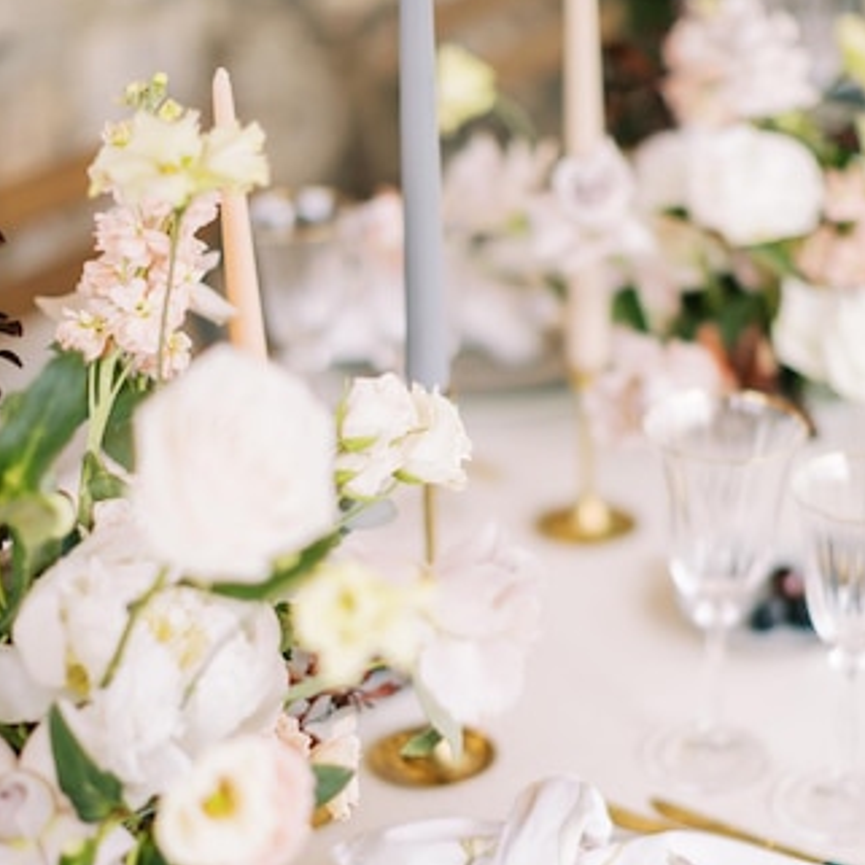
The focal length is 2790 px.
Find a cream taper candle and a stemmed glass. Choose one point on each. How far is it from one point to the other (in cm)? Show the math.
Cream taper candle: pixel (583, 57), depth ≈ 166.2 cm
Stemmed glass: pixel (720, 556), depth ≈ 149.0 cm
Difference in the image plane ≈ 30.5 cm
Depth difference = 166.2 - 149.0 = 17.2 cm
Straight-line distance = sqrt(difference in the image plane^2 + depth difference^2) = sqrt(30.5^2 + 17.2^2) = 35.0 cm
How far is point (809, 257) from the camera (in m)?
1.762
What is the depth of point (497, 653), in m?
1.162
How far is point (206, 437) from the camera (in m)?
0.991
